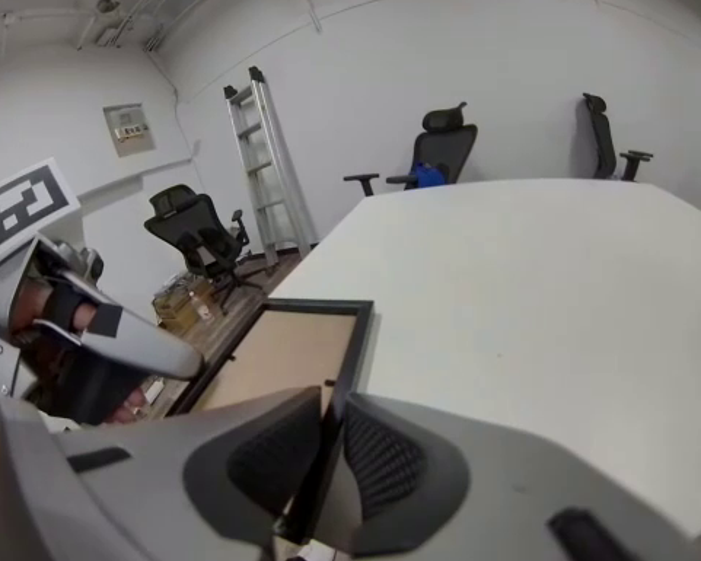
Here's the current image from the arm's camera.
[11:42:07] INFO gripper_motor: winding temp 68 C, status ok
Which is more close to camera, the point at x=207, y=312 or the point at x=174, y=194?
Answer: The point at x=174, y=194.
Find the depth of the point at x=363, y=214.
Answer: 43.3 cm.
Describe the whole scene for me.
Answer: A gripper's two dark-padded jaws are at a black-rimmed frame with a brown panel, at the edge of a big white table. A hand holding another grey device with a black-and-white marker is on the left. Behind the table are black office chairs, a metal ladder against the white wall and some cardboard on the floor.
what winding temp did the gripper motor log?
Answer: 68 C
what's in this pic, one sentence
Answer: A gripper at a black frame with a brown panel beside a white table, in a room with office chairs and a ladder.
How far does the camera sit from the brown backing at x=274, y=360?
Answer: 15.2 cm.
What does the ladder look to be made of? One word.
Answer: Metal
